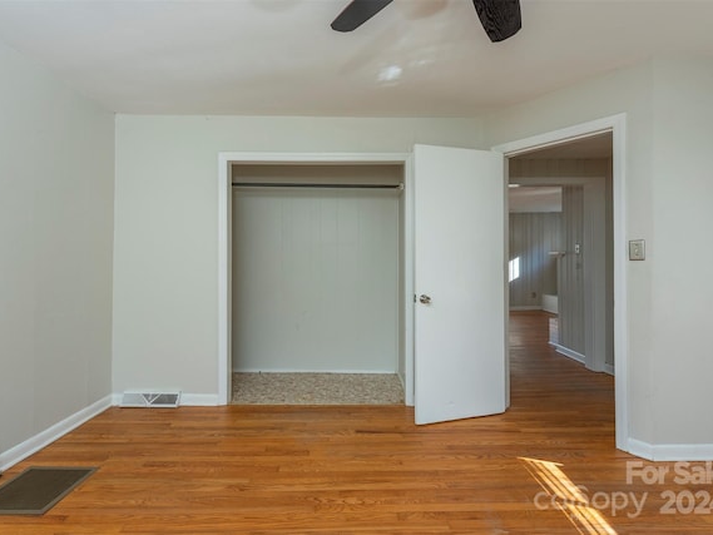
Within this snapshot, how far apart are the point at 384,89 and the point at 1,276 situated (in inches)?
102

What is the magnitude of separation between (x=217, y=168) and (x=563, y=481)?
3.22 m

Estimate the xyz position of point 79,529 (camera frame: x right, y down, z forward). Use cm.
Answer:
(-121, 114, 170)

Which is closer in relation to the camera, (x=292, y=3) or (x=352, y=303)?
(x=292, y=3)

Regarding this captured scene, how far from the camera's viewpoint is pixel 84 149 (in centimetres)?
287

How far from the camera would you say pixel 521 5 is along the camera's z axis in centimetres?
185

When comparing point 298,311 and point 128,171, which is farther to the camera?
point 298,311

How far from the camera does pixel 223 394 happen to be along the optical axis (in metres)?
3.25

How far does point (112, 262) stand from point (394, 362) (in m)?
2.85

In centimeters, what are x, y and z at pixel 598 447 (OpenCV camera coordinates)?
(153, 114, 249)

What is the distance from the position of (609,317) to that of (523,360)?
107cm

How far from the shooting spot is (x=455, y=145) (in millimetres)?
3325

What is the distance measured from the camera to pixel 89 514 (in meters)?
1.80

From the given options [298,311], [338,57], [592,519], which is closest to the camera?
[592,519]

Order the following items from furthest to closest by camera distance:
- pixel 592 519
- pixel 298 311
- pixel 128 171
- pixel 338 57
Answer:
pixel 298 311 → pixel 128 171 → pixel 338 57 → pixel 592 519

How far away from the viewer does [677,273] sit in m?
2.34

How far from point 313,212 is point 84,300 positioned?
222cm

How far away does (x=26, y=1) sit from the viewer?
1838 mm

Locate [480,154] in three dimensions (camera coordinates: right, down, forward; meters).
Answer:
(0.95, -0.86, 3.00)

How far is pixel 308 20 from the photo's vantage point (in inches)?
77.2

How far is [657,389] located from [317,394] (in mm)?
2484

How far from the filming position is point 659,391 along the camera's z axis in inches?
92.8

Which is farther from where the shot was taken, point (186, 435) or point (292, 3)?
point (186, 435)
